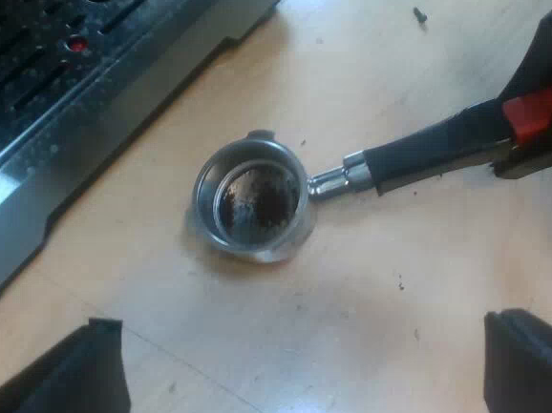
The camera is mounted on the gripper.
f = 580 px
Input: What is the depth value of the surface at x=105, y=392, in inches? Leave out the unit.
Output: 4.2
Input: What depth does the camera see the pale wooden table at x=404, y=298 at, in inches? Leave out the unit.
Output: 12.1
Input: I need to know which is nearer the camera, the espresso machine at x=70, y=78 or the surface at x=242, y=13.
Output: espresso machine at x=70, y=78
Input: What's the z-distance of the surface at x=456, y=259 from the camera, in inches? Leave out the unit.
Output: 12.7
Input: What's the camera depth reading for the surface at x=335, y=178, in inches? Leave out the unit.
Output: 12.2
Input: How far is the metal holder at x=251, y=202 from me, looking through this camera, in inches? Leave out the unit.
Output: 12.5
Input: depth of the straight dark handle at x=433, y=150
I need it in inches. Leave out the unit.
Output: 11.3
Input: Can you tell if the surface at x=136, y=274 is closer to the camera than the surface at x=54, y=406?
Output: No.
